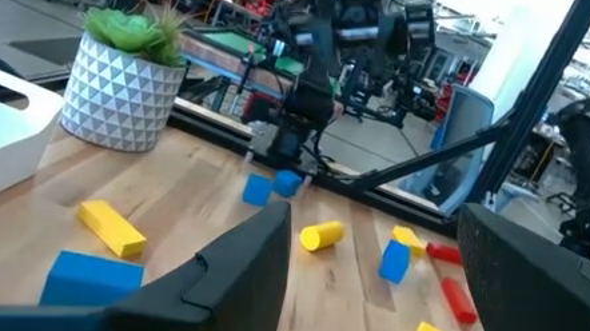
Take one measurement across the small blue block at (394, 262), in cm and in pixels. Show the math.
Physical size: about 5.2 cm
Edges: (386, 279), (403, 244)
Apparent size = sqrt((403 - 386)^2 + (279 - 244)^2) = 39 px
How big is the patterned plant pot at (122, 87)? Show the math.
Physical size: about 12.4 cm
Edges: (101, 145), (133, 56)
Apparent size = sqrt((133 - 101)^2 + (145 - 56)^2) = 95 px
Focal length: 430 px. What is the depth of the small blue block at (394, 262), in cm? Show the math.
Depth = focal length * physical size / apparent size = 430 * 5.2 / 39 = 57.3 cm
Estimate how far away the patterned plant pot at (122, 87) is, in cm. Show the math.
Depth = focal length * physical size / apparent size = 430 * 12.4 / 95 = 56.1 cm
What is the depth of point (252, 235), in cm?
8.4
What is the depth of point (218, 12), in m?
4.596
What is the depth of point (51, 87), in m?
0.640
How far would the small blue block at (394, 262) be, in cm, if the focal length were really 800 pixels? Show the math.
Depth = focal length * physical size / apparent size = 800 * 5.2 / 39 = 106.7 cm
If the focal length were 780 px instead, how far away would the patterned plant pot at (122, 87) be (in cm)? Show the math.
Depth = focal length * physical size / apparent size = 780 * 12.4 / 95 = 101.8 cm
